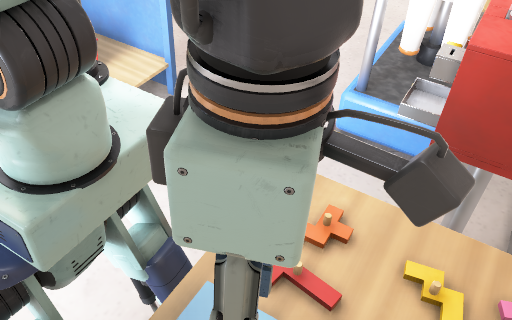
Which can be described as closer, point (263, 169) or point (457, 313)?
point (263, 169)

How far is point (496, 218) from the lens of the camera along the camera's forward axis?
1.893 metres

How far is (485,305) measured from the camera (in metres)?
0.651

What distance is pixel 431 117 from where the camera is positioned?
1.072 metres

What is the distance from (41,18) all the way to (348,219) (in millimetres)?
535

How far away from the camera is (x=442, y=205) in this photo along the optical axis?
0.585 ft

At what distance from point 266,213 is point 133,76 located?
2163 millimetres

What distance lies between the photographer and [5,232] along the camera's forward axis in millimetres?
511

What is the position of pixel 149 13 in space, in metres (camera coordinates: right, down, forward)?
(-0.519, -0.714, 2.241)

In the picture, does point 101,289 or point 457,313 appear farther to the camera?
point 101,289

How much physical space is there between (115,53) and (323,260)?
6.562 ft

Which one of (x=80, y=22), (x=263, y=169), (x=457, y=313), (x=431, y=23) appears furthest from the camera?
(x=431, y=23)

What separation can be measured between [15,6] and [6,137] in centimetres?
13.3

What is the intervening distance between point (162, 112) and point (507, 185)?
216.7cm

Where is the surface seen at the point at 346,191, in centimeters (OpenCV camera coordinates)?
(15.9, 5.5, 80.9)

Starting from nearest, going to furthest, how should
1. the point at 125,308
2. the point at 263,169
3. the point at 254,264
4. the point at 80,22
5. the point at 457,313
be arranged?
1. the point at 263,169
2. the point at 254,264
3. the point at 80,22
4. the point at 457,313
5. the point at 125,308

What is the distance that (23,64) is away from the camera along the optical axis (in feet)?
1.381

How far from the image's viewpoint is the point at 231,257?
0.718ft

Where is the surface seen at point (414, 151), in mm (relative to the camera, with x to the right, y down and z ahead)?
(731, -39, 2119)

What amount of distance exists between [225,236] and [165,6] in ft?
6.891

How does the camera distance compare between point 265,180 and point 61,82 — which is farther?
point 61,82

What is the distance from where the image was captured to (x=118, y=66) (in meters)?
2.282

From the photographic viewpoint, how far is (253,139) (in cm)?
18.1
